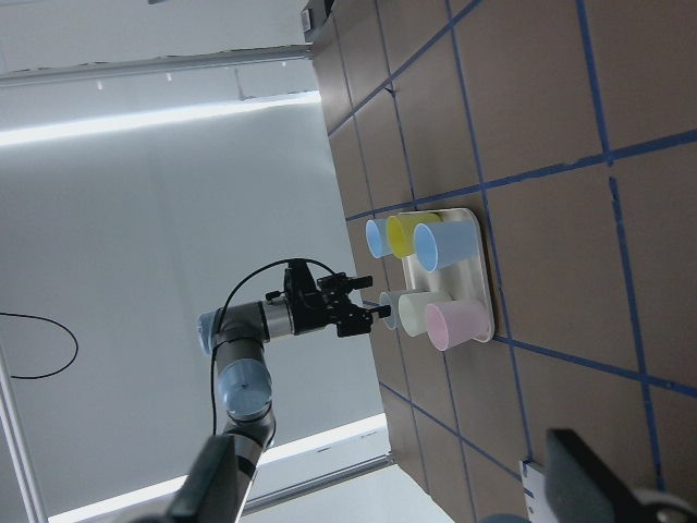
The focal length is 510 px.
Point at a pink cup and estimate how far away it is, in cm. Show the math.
Location: (453, 321)
Edge pixels: (427, 329), (488, 314)
Size in pixels = √((488 - 427)² + (329 - 314)²) = 63 px
True size ≈ 10.0 cm
Distance = focal length · true size / size in pixels = 510 · 10.0 / 63 = 81.0 cm
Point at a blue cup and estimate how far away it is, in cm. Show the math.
Location: (443, 244)
Edge pixels: (415, 248), (477, 244)
Size in pixels = √((477 - 415)² + (248 - 244)²) = 62 px
True size ≈ 9.8 cm
Distance = focal length · true size / size in pixels = 510 · 9.8 / 62 = 80.6 cm
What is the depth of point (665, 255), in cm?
48.1
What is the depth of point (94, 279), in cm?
236.9
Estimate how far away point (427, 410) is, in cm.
115.1
